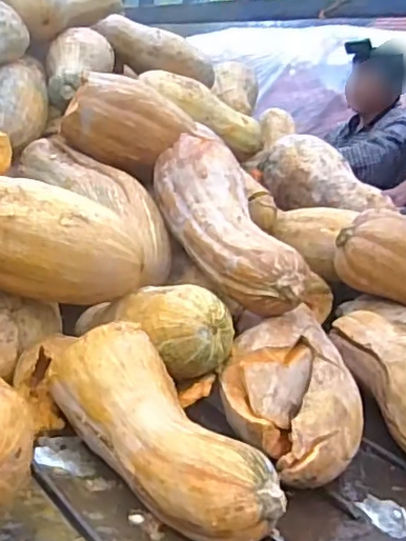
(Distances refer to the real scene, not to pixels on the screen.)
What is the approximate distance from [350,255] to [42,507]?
519 mm

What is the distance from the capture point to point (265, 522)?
19.23 inches

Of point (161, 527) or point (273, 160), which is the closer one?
point (161, 527)

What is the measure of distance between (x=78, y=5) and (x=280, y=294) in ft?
3.214

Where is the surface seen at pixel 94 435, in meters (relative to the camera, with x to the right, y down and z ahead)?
(-0.103, 0.155, 0.577)

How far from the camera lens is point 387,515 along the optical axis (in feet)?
1.920

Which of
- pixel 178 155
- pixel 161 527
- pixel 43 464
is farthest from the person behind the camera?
pixel 178 155

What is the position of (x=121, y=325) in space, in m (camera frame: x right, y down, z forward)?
(-0.085, 0.058, 0.640)

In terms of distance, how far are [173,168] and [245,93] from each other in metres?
0.667

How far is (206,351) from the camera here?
630mm

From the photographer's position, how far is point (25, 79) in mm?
1042

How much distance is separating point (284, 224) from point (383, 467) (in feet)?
1.516

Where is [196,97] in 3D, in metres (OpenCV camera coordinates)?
(-0.015, -0.347, 1.249)

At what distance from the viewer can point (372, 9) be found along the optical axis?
1454mm

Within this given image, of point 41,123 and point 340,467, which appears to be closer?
point 340,467

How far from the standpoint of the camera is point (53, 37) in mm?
1205

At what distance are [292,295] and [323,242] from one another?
0.990 feet

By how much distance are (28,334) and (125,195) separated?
24.5 centimetres

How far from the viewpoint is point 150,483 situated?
1.692ft

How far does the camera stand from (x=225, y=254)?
739 mm

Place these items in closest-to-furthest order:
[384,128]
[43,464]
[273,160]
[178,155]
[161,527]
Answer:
1. [161,527]
2. [43,464]
3. [178,155]
4. [273,160]
5. [384,128]

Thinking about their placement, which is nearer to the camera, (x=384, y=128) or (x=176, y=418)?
(x=176, y=418)

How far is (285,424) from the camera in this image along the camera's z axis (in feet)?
1.985
